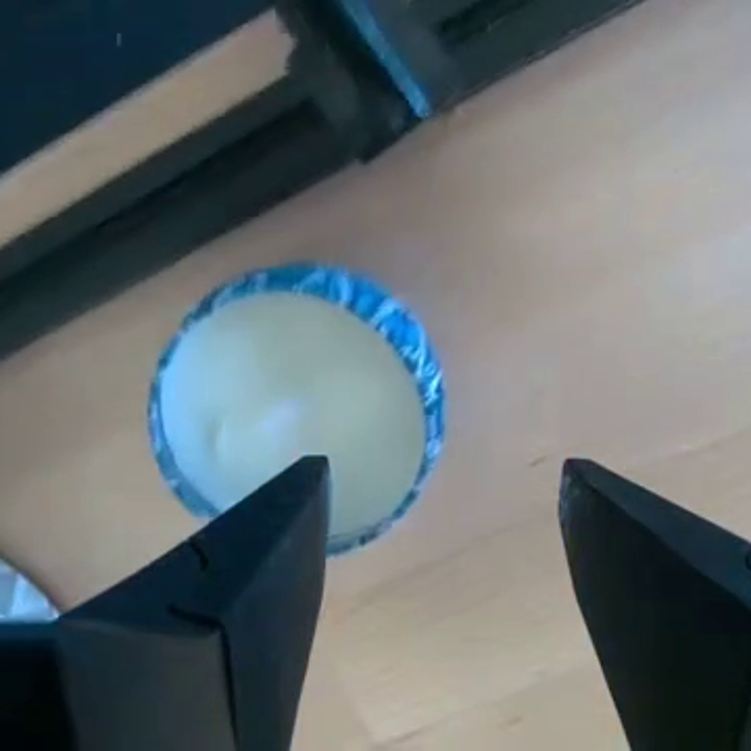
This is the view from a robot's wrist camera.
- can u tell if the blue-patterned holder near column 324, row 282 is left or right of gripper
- Pretty sure it's left.
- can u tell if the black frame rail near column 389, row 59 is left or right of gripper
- Pretty sure it's left.
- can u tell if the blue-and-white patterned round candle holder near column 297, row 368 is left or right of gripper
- Pretty sure it's left.
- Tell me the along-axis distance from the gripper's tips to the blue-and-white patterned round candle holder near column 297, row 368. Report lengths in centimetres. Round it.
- Roughly 4 centimetres ahead of the tips.
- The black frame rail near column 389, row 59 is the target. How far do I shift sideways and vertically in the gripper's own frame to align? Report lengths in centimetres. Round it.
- Shift 1 centimetre left and 7 centimetres up.
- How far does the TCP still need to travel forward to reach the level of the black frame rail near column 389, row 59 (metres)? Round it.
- 0.04 metres in the pointing direction.
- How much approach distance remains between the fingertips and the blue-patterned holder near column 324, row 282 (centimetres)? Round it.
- 4 centimetres forward.
